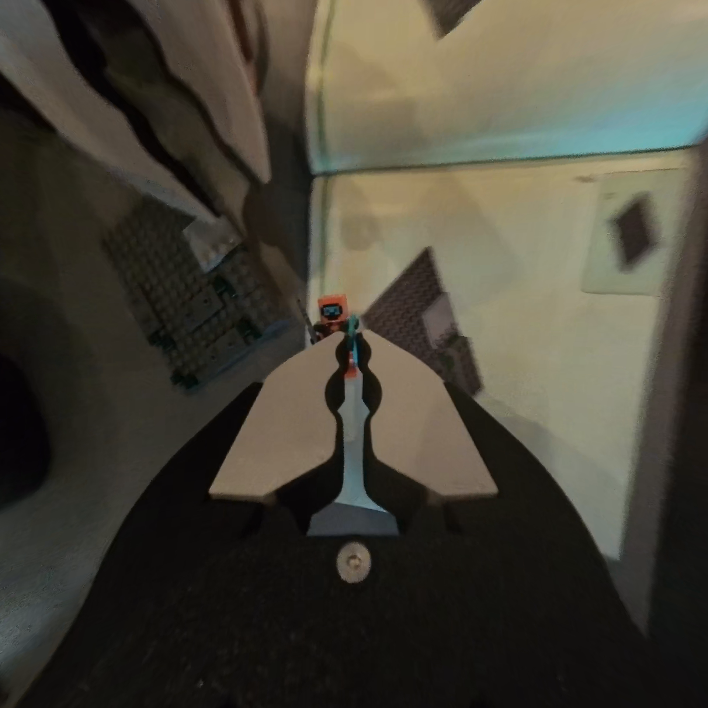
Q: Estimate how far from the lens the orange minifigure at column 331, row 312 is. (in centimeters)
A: 14.4 centimeters
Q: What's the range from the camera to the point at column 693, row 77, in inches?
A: 4.5 inches
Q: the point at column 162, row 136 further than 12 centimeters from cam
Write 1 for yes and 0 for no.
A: 1
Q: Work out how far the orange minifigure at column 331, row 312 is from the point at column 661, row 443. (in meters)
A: 0.175 meters
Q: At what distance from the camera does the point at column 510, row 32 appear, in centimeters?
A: 13.1 centimeters
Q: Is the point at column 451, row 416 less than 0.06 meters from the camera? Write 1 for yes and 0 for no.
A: 0
